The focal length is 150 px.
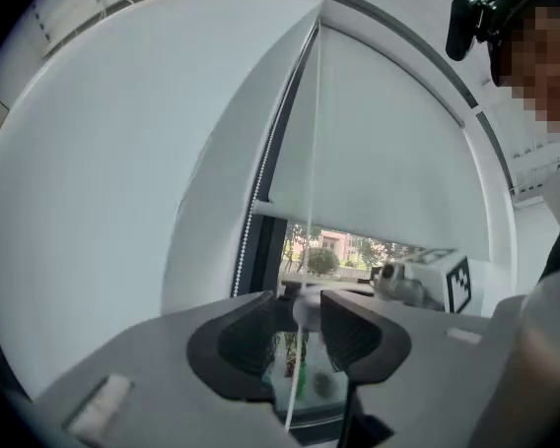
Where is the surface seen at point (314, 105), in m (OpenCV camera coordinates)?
(0.077, -0.288, 0.297)

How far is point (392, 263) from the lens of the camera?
0.477 feet

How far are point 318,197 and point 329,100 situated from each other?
0.928 ft

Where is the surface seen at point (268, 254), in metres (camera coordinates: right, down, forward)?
(-0.025, 0.065, 0.315)

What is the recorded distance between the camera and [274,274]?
31.0 cm

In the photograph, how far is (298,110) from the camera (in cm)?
28.8

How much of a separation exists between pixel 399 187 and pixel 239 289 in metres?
0.439

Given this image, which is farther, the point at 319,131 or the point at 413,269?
the point at 319,131

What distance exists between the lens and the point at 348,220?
0.884 ft

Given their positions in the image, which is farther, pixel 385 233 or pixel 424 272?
pixel 385 233

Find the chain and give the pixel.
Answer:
(259, 176)

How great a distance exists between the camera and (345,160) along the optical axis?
28.7 cm

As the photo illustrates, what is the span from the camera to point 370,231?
0.274m

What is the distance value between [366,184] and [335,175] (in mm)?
77

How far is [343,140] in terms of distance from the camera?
0.294m

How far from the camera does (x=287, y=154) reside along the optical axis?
268 millimetres

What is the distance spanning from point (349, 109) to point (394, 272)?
0.409m
